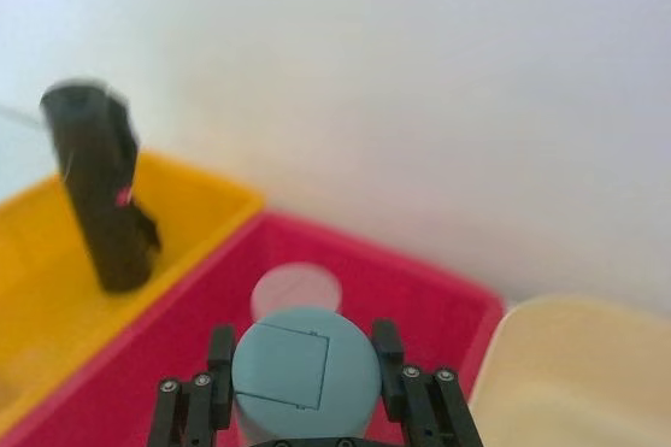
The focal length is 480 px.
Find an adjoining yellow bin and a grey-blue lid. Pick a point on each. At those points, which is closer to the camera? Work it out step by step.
Adjoining yellow bin: pixel (5, 309), depth ≈ 36.8 cm
Grey-blue lid: pixel (305, 365), depth ≈ 15.3 cm
Depths: 15.3 < 36.8
Closer: grey-blue lid
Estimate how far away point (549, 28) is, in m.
0.260
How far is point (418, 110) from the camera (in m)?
0.331
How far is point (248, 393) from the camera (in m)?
0.149
